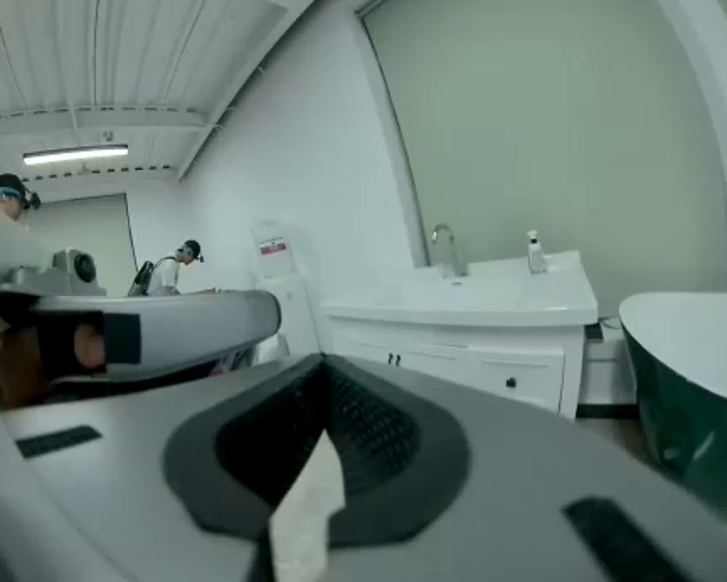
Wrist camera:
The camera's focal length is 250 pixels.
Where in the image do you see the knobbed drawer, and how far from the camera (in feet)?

<514, 384>, 2.3 feet

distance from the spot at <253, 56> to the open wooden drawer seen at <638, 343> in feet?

Not visible.

